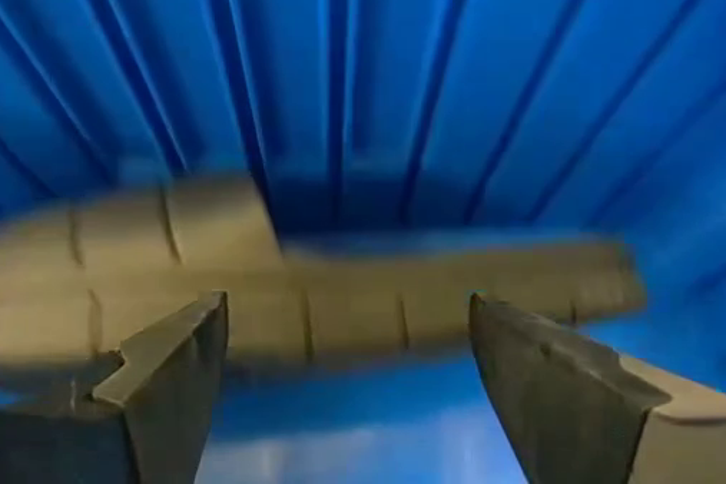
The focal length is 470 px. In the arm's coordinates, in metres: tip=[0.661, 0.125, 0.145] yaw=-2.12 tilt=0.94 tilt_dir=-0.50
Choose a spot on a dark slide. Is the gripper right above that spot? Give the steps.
Dark slide: at (275, 291)
Where the gripper would land: (350, 332)
Error right in the picture ≈ -0.019 m
Error up in the picture ≈ 0.010 m
Picture right, in the arm's axes = (cos(yaw), sin(yaw)) = (cos(-2.12), sin(-2.12)) = (-0.522, -0.853)
Picture up, in the arm's axes = (-sin(yaw), cos(yaw)) = (0.853, -0.522)
Move = error right * picture right + error up * picture up = -0.019 * (-0.522, -0.853) + 0.010 * (0.853, -0.522) = (0.018, 0.011) m
Target = tip + move = (0.661, 0.125) + (0.018, 0.011) = (0.679, 0.136) m
Distance to move = sqrt(0.018^2 + 0.011^2) = 0.021 m
Lined up (within 0.02 m)? 0.021 >= 0.02, so no
